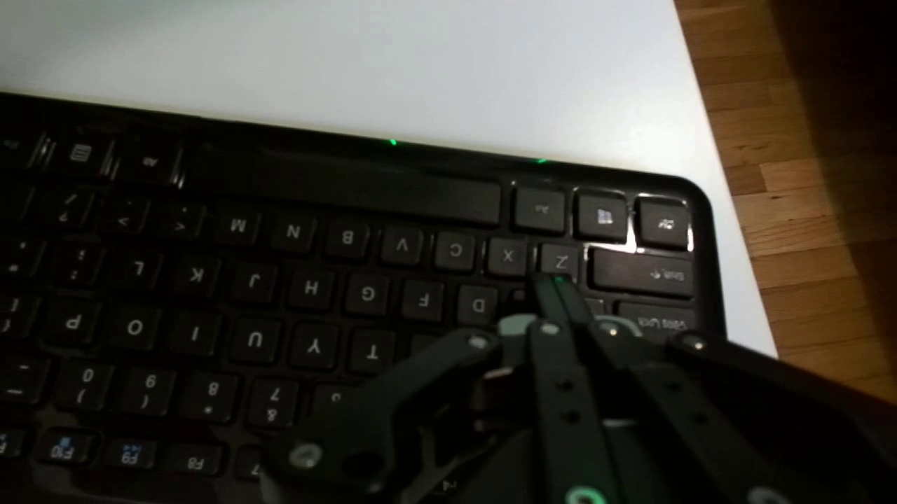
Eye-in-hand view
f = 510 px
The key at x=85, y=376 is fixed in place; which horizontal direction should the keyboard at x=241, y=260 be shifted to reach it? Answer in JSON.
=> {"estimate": "left"}
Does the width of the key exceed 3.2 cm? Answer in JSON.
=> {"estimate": false}
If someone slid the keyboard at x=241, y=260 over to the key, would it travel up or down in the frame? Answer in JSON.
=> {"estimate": "down"}
